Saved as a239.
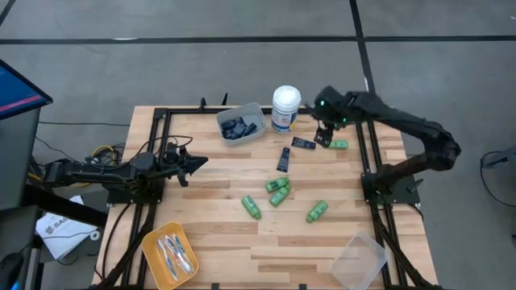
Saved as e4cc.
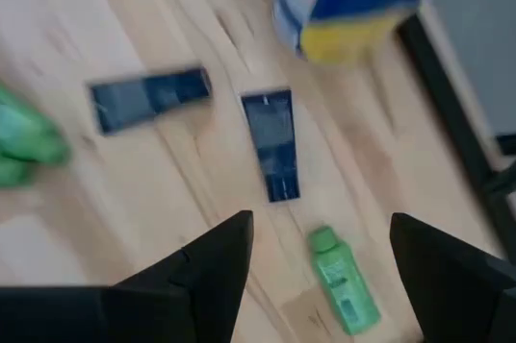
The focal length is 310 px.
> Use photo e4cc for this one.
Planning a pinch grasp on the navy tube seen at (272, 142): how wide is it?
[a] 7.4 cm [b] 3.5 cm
b
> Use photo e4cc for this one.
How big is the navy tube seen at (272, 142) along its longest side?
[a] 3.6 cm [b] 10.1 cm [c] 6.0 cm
b
